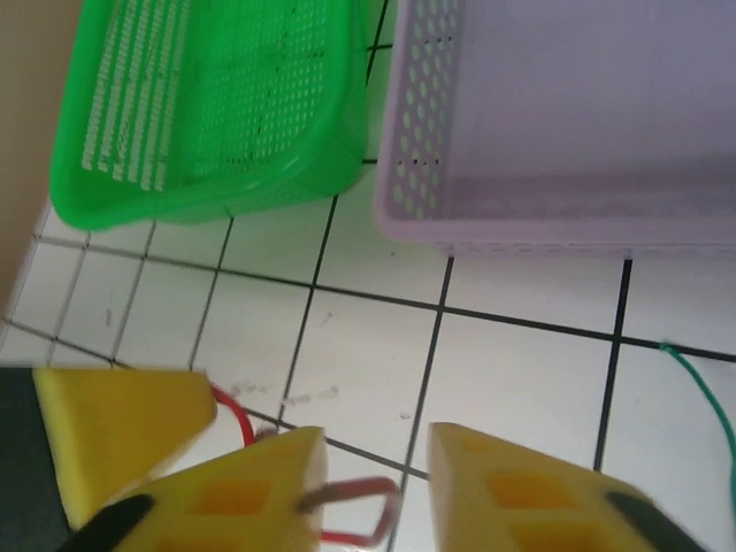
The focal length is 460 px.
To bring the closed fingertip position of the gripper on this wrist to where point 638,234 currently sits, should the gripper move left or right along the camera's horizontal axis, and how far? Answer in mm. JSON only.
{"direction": "right", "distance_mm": 102}

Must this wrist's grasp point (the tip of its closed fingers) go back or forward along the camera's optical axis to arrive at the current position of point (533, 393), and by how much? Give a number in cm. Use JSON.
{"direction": "forward", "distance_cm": 15.9}

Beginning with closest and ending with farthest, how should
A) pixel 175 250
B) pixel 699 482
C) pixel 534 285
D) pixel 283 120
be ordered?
pixel 699 482 < pixel 534 285 < pixel 283 120 < pixel 175 250

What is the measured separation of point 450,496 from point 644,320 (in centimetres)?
21.3

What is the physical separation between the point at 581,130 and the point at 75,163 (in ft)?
1.22

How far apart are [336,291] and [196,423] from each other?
21.3 cm

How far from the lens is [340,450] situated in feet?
0.97

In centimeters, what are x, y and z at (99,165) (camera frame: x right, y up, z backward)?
(-22.2, 9.6, -37.2)

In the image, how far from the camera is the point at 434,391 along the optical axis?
27.7 cm

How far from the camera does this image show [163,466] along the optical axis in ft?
0.35

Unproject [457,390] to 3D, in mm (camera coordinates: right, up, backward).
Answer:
(53, -66, -271)

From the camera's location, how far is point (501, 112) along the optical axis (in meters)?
0.30

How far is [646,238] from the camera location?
172 mm

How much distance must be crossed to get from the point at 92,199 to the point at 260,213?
0.422 ft

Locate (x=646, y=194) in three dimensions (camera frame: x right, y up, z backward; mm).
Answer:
(154, 47, -248)

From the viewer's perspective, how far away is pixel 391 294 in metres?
0.31

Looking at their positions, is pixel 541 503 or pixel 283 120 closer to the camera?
pixel 541 503

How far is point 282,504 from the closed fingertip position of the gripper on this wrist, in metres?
0.03

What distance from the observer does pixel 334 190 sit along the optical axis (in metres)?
0.33

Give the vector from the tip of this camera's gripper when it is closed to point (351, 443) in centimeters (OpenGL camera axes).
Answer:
(-1.3, -7.1, -20.0)

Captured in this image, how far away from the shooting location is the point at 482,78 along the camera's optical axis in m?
0.31

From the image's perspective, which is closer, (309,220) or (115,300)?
(309,220)

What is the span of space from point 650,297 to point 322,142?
0.19 metres

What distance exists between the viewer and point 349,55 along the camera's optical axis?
0.808ft

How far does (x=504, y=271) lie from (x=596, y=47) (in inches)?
5.99

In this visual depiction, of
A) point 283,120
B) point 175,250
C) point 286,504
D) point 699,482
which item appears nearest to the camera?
point 286,504
